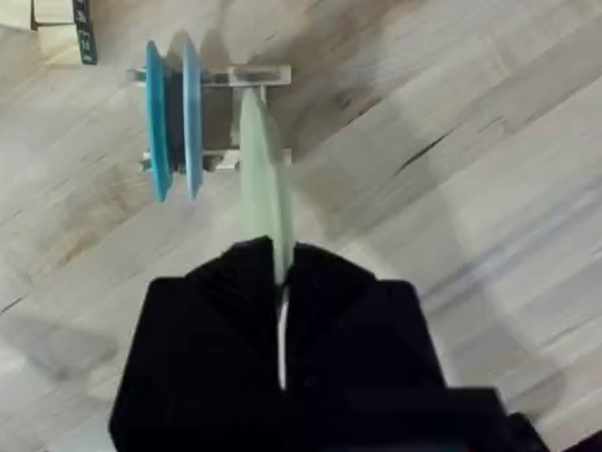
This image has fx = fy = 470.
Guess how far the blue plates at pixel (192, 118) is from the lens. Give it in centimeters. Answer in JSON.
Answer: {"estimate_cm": 32.1}
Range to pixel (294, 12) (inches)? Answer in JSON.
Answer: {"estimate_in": 15.2}
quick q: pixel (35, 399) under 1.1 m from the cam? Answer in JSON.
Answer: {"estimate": true}
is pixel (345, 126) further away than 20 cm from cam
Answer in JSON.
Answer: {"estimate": true}
